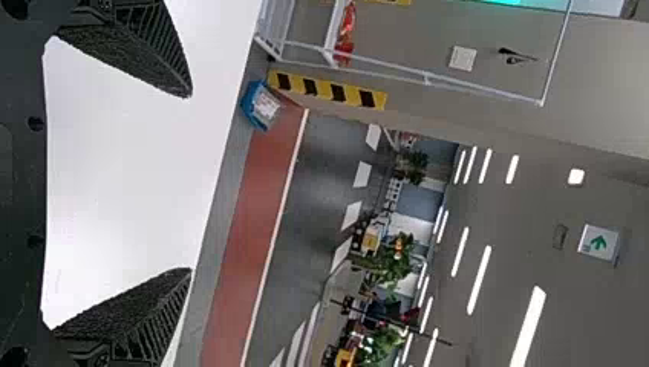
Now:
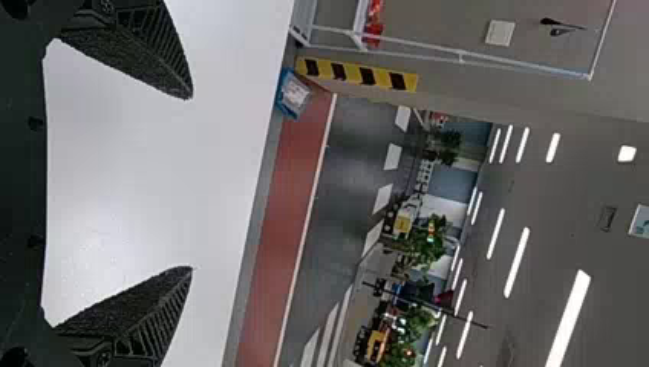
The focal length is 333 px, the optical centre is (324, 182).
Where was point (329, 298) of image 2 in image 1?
[296, 317]
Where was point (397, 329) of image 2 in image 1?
[364, 348]
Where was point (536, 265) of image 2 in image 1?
[497, 282]
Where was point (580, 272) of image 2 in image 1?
[537, 289]
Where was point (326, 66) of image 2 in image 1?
[298, 81]
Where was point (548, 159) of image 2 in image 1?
[508, 181]
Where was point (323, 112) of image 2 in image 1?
[294, 126]
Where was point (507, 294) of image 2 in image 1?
[470, 311]
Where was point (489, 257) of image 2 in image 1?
[453, 275]
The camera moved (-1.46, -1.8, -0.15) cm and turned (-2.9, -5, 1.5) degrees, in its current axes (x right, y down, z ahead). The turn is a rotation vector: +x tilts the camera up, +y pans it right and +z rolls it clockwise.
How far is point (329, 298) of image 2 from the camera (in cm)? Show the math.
In image 1: (296, 317)
Lens distortion: small
Corrected for the turn = (296, 317) rotated by (2.9, 5, -1.5) degrees = (329, 298)
Shift in x = 329 - 329 = 0 px, too small to triangulate
Depth by eye ~ 507.3 cm
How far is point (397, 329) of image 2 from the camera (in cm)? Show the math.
In image 1: (364, 348)
Lens distortion: small
Corrected for the turn = (364, 348) rotated by (2.9, 5, -1.5) degrees = (397, 328)
Shift in y = 328 - 329 = -1 px, too small to triangulate
Depth by eye ~ 984.1 cm
